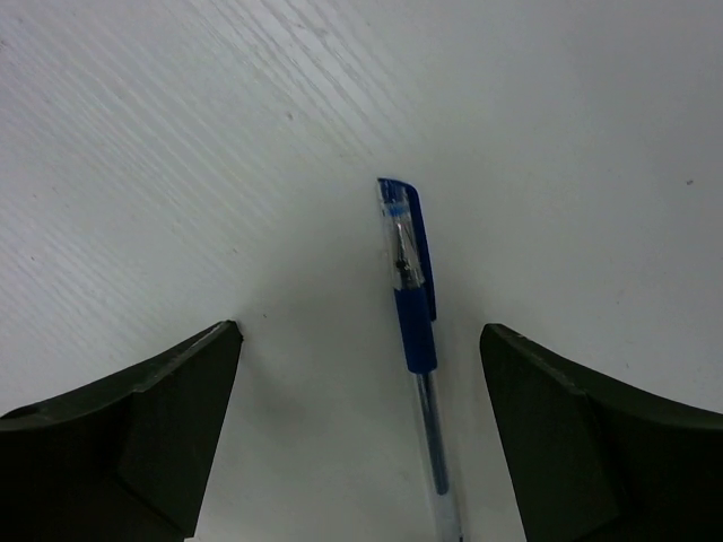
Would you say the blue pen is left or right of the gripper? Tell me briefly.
Right, no doubt.
